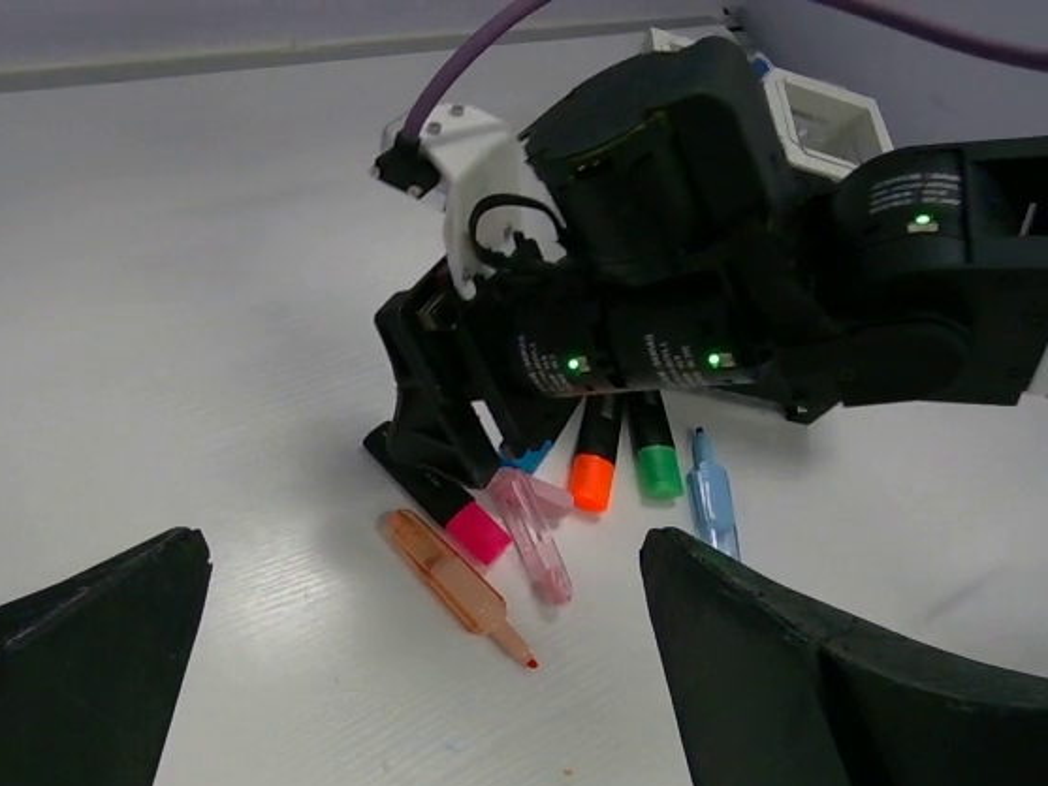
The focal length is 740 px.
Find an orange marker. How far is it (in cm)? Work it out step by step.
Position in the image: (469, 597)
Opposite edges: (386, 514), (537, 666)
Size in the image = √((537 − 386)² + (666 − 514)²) = 214 px
Physical size ≈ 12.1 cm
Depth = focal length × physical size / size in the image = 740 × 12.1 / 214 = 41.8 cm
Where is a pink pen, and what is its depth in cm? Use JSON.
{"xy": [510, 487], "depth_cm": 44.4}
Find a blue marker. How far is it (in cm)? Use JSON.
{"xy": [706, 478], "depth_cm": 49.9}
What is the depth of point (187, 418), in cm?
42.5
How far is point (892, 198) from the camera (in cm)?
23.4
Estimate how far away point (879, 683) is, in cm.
7.0
